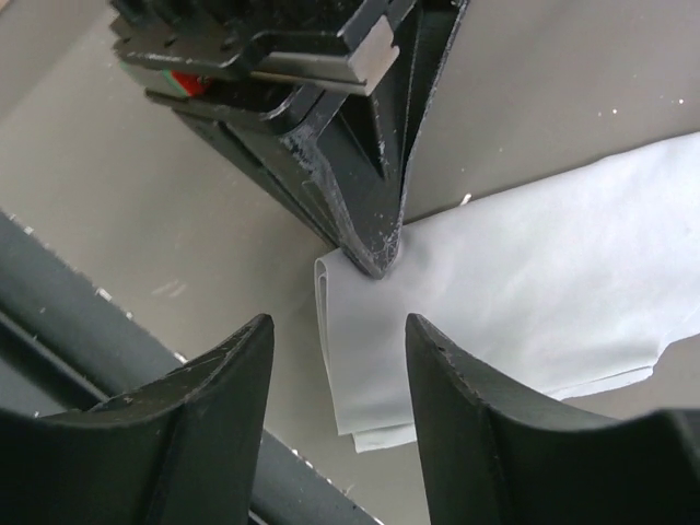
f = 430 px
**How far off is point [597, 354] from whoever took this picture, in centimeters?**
Approximately 17.8 centimeters.

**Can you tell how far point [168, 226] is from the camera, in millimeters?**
Approximately 157 millimeters.

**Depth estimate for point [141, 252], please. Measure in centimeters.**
Approximately 15.7 centimeters.

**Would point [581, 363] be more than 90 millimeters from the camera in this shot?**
Yes.

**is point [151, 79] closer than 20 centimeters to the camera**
Yes.

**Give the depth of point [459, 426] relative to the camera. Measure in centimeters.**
Approximately 7.9 centimeters.

